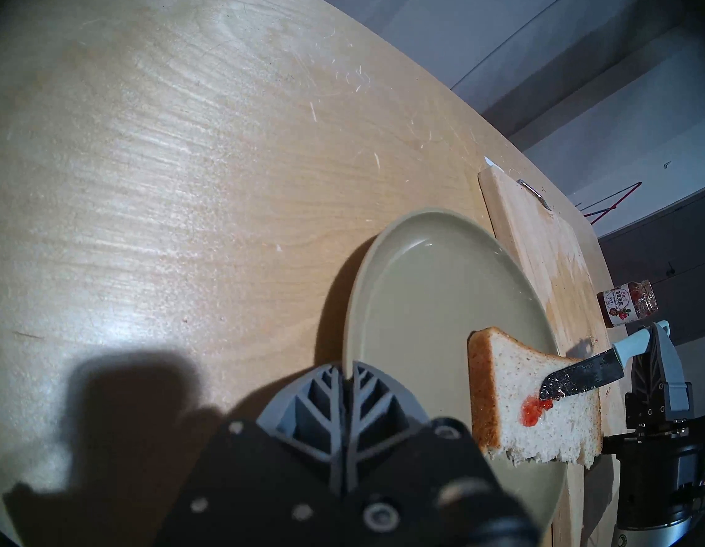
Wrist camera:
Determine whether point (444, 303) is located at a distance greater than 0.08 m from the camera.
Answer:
yes
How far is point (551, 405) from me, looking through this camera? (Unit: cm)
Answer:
17
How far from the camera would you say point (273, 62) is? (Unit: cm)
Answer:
18
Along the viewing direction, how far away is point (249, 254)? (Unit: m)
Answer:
0.12
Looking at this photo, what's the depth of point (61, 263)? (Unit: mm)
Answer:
82
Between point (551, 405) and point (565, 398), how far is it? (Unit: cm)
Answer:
2
